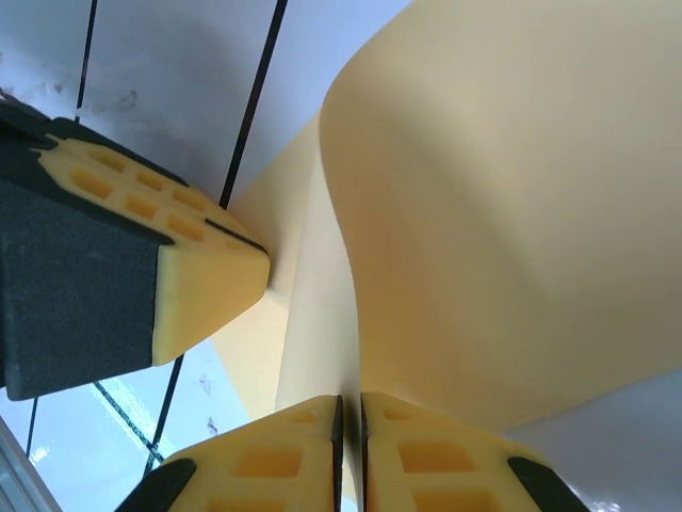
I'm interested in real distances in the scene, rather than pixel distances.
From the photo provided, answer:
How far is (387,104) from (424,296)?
0.162 ft

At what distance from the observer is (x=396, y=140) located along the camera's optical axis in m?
0.11

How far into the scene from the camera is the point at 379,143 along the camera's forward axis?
109 millimetres

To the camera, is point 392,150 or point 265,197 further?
point 265,197

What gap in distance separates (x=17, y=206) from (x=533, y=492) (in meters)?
0.10

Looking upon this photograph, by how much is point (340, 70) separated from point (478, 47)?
0.04 m

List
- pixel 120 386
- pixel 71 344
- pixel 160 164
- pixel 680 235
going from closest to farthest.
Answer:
pixel 680 235 → pixel 71 344 → pixel 160 164 → pixel 120 386

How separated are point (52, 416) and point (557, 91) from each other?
281mm

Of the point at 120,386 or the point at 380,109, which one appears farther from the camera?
the point at 120,386

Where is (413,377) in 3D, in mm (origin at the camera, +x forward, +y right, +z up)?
(111, 19, -31)

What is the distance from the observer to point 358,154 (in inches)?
4.42

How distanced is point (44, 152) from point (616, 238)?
13.0 centimetres

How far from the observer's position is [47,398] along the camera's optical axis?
0.23 meters

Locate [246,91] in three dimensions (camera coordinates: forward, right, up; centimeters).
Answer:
(13.1, -2.9, 5.3)

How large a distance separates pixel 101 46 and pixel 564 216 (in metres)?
0.18

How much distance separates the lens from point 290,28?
0.394 feet

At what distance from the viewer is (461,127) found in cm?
9.7

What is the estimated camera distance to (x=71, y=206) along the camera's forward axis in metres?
0.09

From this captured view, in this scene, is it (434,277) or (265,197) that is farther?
(265,197)

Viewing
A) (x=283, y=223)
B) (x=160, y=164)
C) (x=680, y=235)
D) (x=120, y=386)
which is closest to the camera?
(x=680, y=235)

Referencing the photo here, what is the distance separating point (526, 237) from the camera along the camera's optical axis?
92 millimetres

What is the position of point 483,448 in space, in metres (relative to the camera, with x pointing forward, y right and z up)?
(0.065, 0.022, -0.029)

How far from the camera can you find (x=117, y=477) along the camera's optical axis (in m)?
0.20
